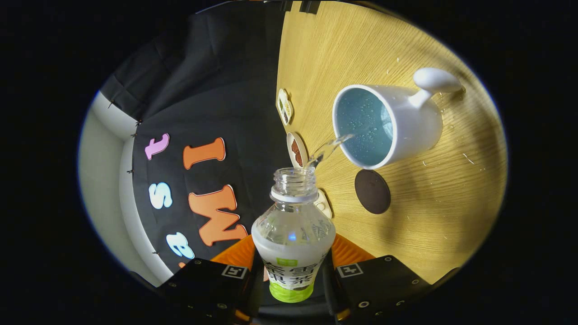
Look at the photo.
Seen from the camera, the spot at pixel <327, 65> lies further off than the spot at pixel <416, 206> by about 3.5 in.
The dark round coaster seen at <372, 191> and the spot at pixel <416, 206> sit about 3.7 in from each other.
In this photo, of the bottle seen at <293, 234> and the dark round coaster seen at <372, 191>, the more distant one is the dark round coaster.
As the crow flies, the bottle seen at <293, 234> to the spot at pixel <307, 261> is 1.1 in.
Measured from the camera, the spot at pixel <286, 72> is 17.0 in away.
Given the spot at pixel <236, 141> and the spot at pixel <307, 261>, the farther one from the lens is the spot at pixel <236, 141>.
